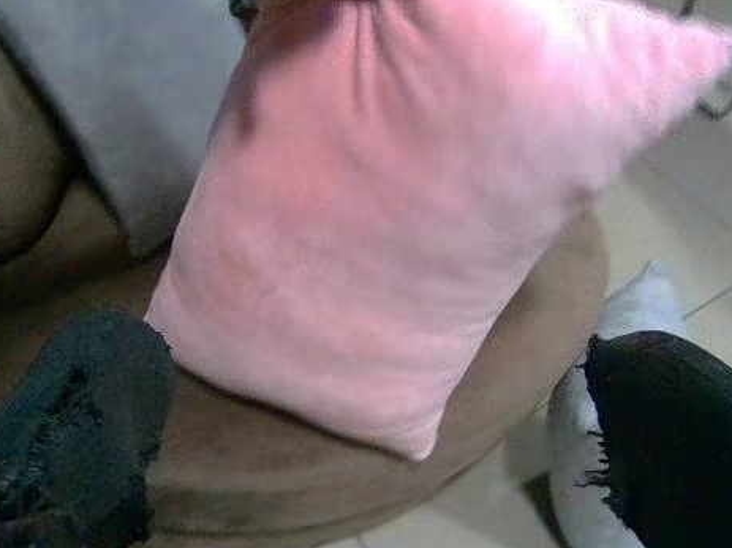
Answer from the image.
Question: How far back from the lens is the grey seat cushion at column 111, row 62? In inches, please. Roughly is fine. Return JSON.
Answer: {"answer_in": 21}

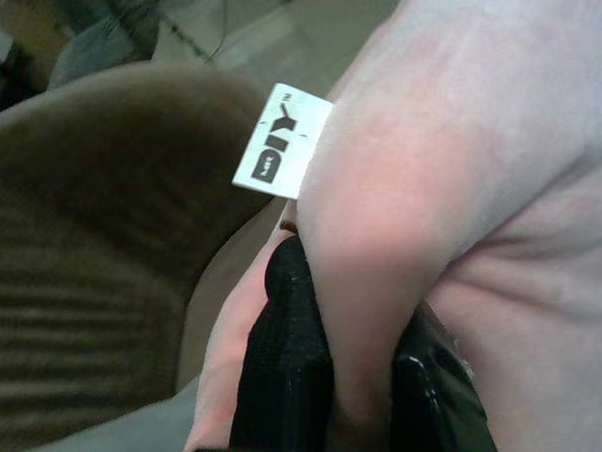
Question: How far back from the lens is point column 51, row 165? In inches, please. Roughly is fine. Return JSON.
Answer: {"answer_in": 19}

